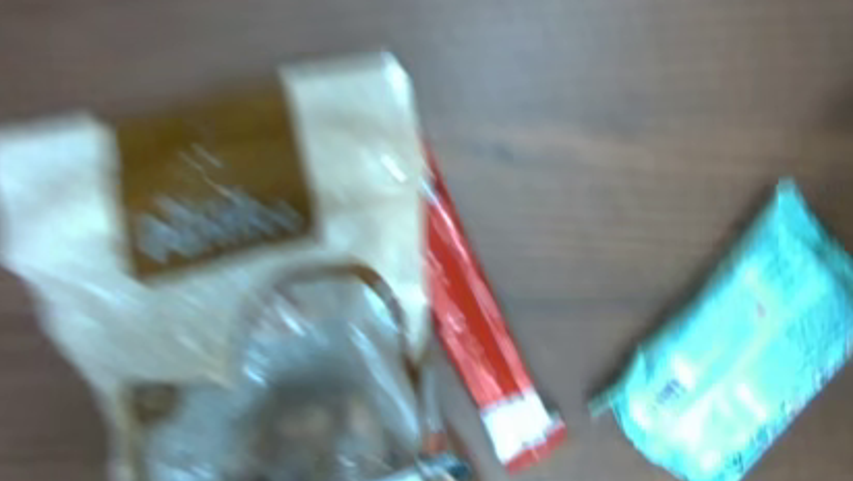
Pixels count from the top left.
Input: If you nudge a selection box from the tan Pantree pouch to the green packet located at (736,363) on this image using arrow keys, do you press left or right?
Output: right
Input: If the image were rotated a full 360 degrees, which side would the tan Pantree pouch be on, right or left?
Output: left
